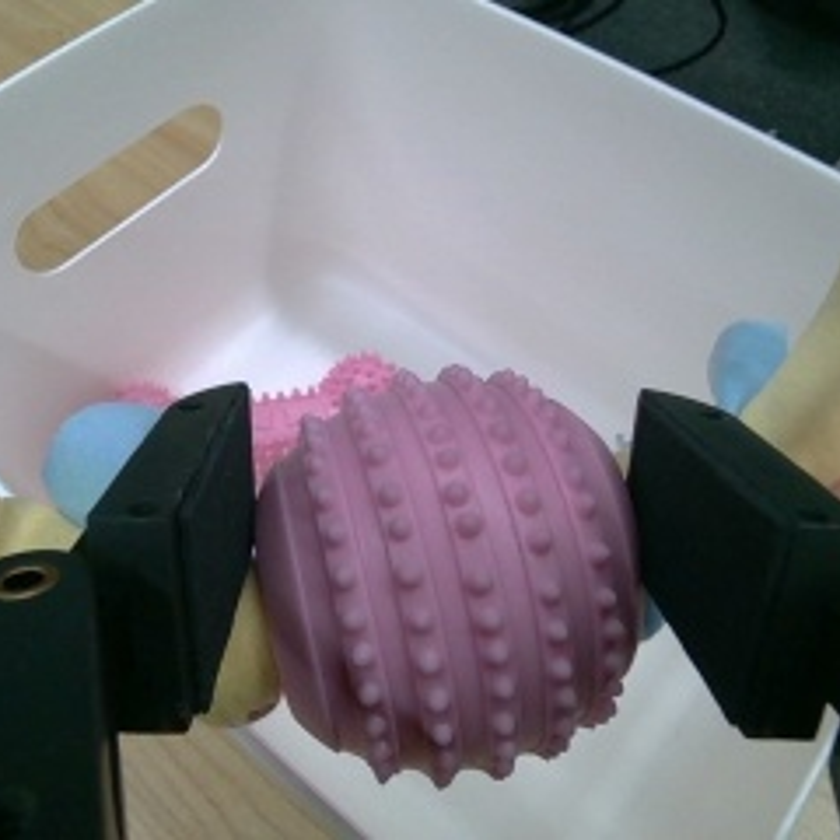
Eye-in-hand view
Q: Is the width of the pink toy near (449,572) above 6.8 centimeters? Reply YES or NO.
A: NO.
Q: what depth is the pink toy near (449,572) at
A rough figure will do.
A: 9 centimeters.
